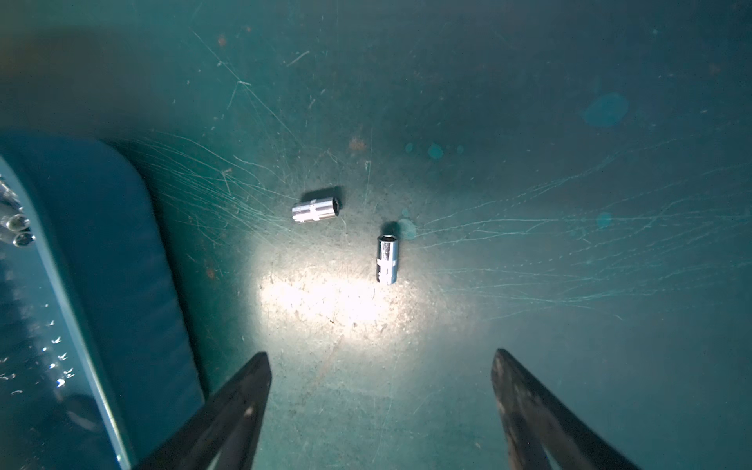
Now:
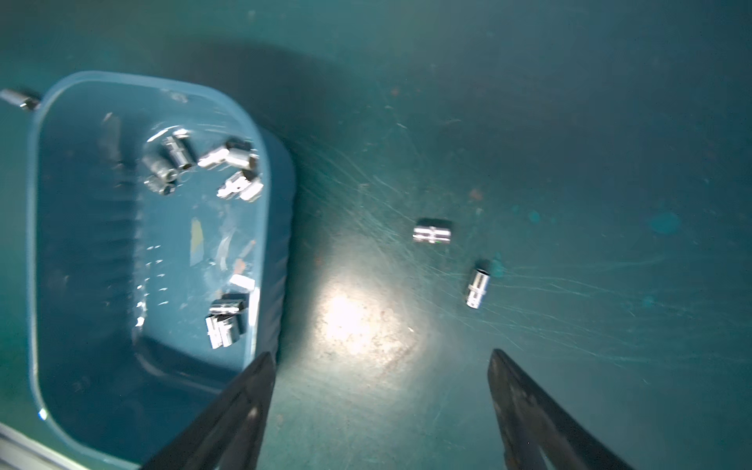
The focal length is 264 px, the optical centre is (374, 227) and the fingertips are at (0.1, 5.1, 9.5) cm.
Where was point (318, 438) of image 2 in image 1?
[276, 454]
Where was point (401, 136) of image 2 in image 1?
[247, 96]
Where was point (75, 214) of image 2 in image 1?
out of view
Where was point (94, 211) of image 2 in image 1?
out of view
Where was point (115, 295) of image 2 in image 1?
[18, 365]
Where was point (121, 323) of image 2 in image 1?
[38, 391]
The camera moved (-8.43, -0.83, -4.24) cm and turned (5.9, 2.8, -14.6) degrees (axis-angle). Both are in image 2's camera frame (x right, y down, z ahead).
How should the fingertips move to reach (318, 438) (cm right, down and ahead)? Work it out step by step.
In image 1: (276, 454)
Lens distortion: small
Without the rotation = (276, 454) rotated by (-5.9, -2.8, 14.6) degrees = (185, 473)
Shift in x = 185 − 318 = -133 px
Pixels from centre = 185 − 374 = -189 px
Depth = (focal length × move right − pixels from centre × move ahead) ÷ shift = (264 × (-8.43) − (-189) × (-4.24)) ÷ (-133) = (-2225.52 − 801.36) ÷ (-133) = -3026.88 ÷ (-133) = 22.8 cm
Right of the camera ≈ -4.8 cm
Down from the camera ≈ 17.1 cm
Offset = (right, down, depth) − fingertips = (-4.8, 17.1, 22.8) − (0.1, 5.1, 9.5) = (-4.9, 12.0, 13.3) cm
Between the fingers? no
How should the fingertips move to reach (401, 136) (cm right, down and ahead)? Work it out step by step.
In image 1: (247, 96)
Lens distortion: small
Without the rotation = (247, 96) rotated by (-5.9, -2.8, 14.6) degrees = (271, 98)
Shift in x = 271 − 401 = -130 px
Pixels from centre = 271 − 374 = -103 px
Depth = (focal length × move right − pixels from centre × move ahead) ÷ shift = (264 × (-8.43) − (-103) × (-4.24)) ÷ (-130) = (-2225.52 − 436.72) ÷ (-130) = -2662.24 ÷ (-130) = 20.5 cm
Right of the camera ≈ 2.1 cm
Down from the camera ≈ -6.6 cm
Offset = (right, down, depth) − fingertips = (2.1, -6.6, 20.5) − (0.1, 5.1, 9.5) = (2.0, -11.7, 11.0) cm
Between the fingers? no
